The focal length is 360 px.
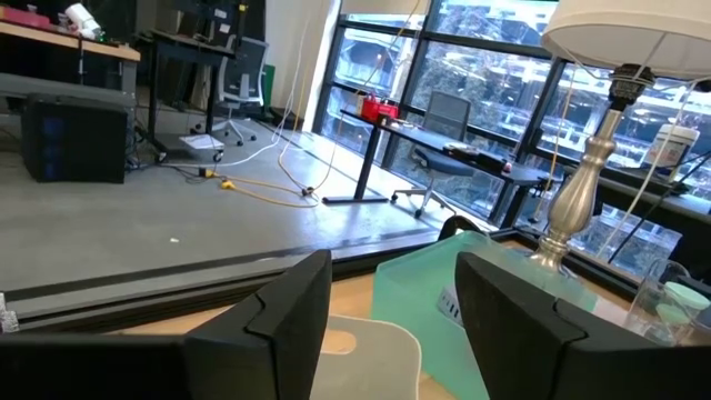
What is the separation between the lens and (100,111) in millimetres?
2075

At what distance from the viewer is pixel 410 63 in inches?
153.86

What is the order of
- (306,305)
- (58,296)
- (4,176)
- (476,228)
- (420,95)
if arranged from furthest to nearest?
(420,95)
(4,176)
(58,296)
(476,228)
(306,305)

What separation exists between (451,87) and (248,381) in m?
3.93

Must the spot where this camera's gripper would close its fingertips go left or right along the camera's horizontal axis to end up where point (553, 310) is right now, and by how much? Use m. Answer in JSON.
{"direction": "right", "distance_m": 0.027}

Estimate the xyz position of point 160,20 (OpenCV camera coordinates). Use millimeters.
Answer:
(-1890, -1743, 3391)

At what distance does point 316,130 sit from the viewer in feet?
16.01

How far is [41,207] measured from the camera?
185.4 cm

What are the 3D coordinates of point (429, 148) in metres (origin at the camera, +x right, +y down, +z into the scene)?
(0.423, -0.331, 2.157)

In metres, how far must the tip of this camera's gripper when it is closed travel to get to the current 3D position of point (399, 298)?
0.25

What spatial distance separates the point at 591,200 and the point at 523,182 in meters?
1.49

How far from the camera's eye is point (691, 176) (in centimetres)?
117.2

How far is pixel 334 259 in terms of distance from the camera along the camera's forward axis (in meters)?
0.45

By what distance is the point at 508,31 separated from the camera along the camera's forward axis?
128.60 inches

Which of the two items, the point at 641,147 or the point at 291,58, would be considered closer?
the point at 641,147

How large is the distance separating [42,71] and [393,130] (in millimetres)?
2228

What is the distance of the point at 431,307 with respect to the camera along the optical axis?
327mm

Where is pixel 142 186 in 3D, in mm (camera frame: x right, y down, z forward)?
(-1421, -115, 2348)

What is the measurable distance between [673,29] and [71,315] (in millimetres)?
613

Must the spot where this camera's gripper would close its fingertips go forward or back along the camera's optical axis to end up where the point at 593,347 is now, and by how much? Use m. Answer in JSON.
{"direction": "back", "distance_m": 0.055}

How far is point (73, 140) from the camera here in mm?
2062

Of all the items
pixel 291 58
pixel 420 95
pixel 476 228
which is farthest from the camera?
pixel 291 58

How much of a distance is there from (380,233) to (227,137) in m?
2.02

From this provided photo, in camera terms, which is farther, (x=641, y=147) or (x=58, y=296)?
(x=641, y=147)

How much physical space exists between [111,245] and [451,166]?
7.765 feet

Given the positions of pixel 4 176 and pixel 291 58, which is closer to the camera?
pixel 4 176

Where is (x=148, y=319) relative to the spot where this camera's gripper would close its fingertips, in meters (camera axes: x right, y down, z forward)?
(-0.191, 0.081, 0.197)
